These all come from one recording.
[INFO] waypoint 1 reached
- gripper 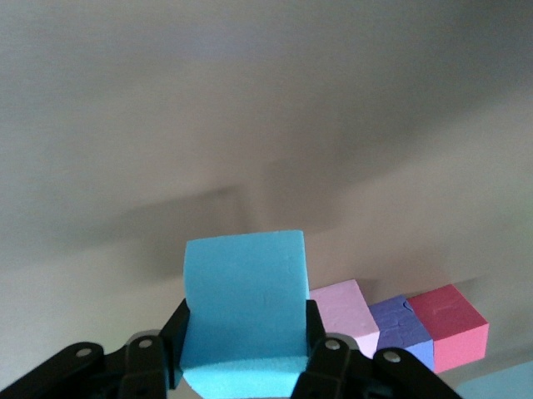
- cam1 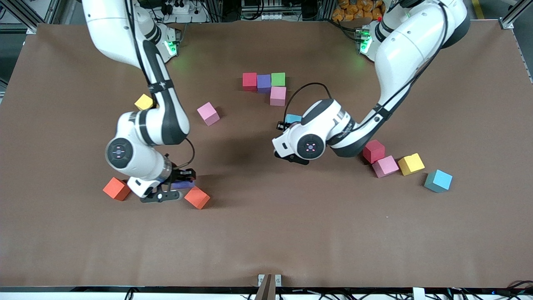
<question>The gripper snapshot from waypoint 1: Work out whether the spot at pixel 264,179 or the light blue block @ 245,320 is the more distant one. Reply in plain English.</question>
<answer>Farther: the spot at pixel 264,179</answer>
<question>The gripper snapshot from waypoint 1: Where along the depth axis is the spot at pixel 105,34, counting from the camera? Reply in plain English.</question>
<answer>About 15.6 centimetres.</answer>
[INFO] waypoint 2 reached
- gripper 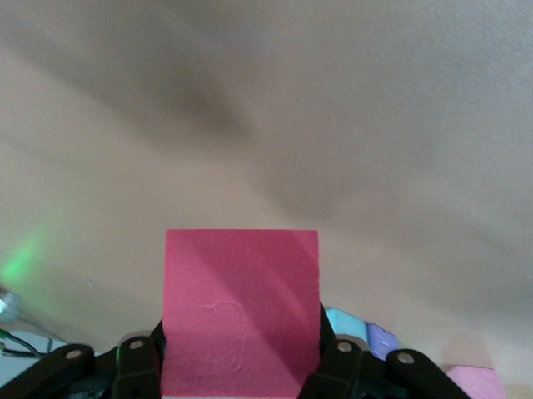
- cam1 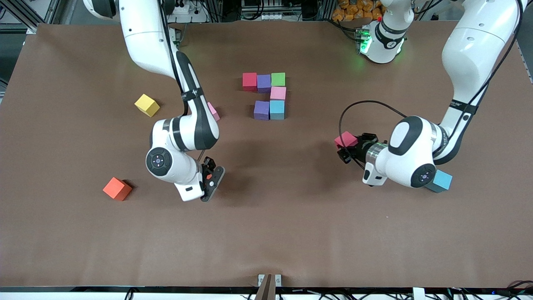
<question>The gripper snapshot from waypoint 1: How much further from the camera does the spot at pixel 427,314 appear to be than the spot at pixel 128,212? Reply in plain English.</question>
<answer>Around 12.7 centimetres deeper.</answer>
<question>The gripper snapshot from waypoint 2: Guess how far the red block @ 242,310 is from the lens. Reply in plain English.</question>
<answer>About 11.7 centimetres.</answer>
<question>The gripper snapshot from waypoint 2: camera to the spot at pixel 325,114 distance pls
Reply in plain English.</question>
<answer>21.4 centimetres or so.</answer>
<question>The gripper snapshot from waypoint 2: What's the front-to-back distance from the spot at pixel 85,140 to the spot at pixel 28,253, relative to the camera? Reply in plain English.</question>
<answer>Estimated 14.1 centimetres.</answer>
